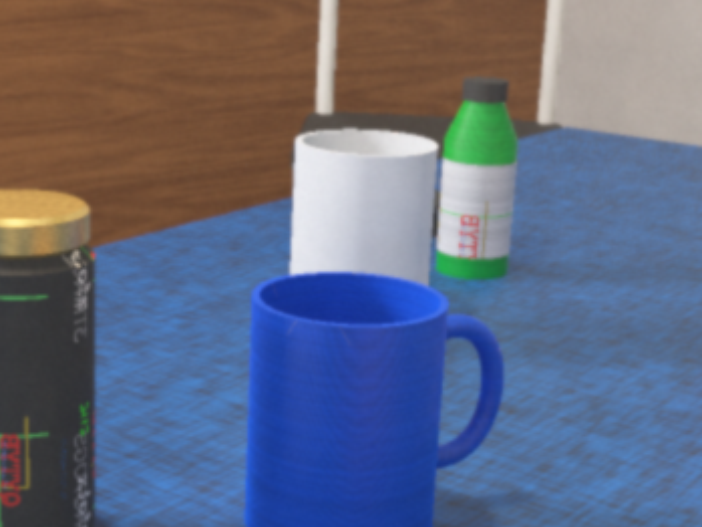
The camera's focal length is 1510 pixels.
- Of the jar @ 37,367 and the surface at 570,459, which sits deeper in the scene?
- Looks like the surface at 570,459.
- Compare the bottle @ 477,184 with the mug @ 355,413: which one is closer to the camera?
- I'd say the mug.
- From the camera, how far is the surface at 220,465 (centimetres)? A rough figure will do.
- The depth is 69 cm.
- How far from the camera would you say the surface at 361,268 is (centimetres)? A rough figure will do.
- That's 85 cm.
